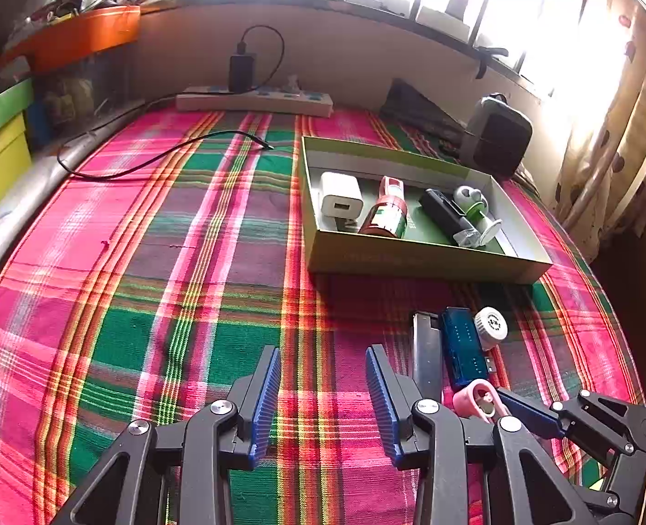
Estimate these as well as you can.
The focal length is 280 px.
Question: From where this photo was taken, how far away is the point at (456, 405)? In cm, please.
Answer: 13.4 centimetres

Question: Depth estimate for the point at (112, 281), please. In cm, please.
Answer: 15.3 centimetres

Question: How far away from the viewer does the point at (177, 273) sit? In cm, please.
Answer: 16.9 centimetres

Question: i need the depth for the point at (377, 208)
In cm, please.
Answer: 20.0 centimetres

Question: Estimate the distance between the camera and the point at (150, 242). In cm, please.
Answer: 18.1 centimetres

